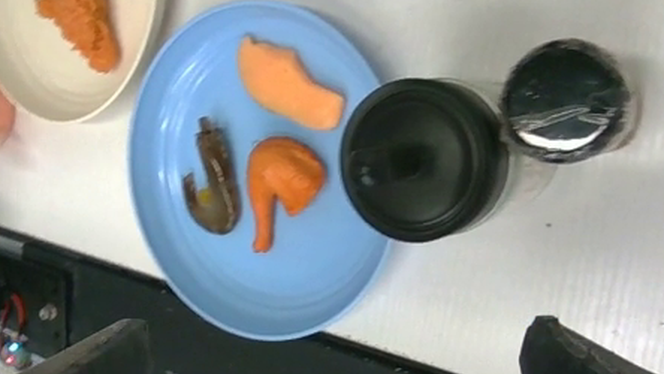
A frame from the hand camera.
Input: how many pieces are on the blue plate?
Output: there are three pieces on the blue plate.
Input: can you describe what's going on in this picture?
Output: a blue oval plate holds a few toy-like food pieces, including an orange one shaped like a chicken leg. next to it are two containers with dark lids, and a cream dish with something orange in it sits in the corner. dark gripper fingers poke in at the bottom edge.
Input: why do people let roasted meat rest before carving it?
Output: so it keeps its juices
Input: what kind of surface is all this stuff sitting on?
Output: a whitish tabletop
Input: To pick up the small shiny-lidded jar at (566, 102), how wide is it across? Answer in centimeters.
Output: 3.9 centimetres, roughly.
